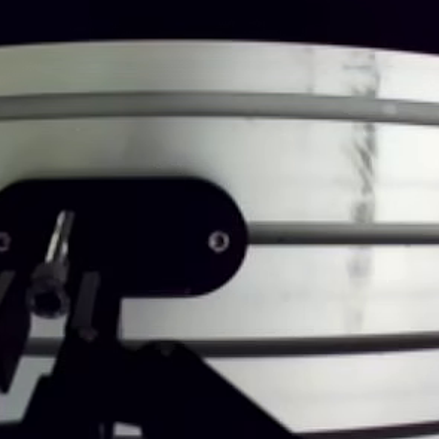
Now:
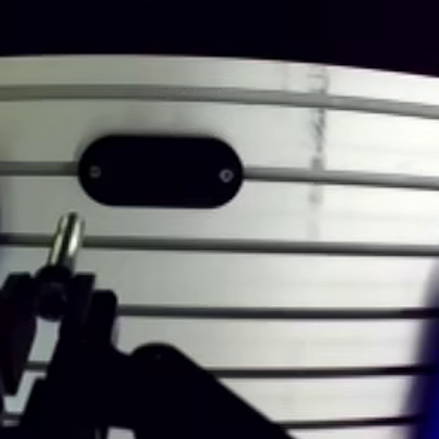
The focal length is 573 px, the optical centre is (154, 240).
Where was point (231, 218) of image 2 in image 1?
[228, 305]
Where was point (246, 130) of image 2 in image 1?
[250, 162]
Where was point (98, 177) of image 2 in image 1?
[7, 251]
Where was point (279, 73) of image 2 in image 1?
[299, 66]
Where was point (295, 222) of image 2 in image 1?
[328, 307]
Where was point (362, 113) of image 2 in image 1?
[433, 130]
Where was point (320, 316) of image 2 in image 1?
[362, 435]
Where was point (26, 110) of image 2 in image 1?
out of view
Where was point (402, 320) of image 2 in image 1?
out of view
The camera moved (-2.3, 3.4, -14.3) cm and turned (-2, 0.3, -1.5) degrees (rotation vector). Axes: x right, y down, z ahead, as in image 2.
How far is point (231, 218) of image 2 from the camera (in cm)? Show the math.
Same point in image 1: (228, 305)
Lens distortion: small
With the camera's turn undone = (228, 305) rotated by (2, -0.3, 1.5) degrees = (223, 287)
Parallax in y = 287 − 218 = 69 px
Pixels from centre = 287 − 240 = 47 px
Depth = (focal length × move down − pixels from centre × move ahead) ÷ parallax = (573 × 3.4 − 47 × (-14.3)) ÷ 69 = (1948.2 − (-672.1)) ÷ 69 = 2620.3 ÷ 69 = 38.0 cm
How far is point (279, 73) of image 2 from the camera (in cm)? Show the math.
Same point in image 1: (299, 66)
Lens distortion: too large to triangulate
Depth ≈ 34.5 cm
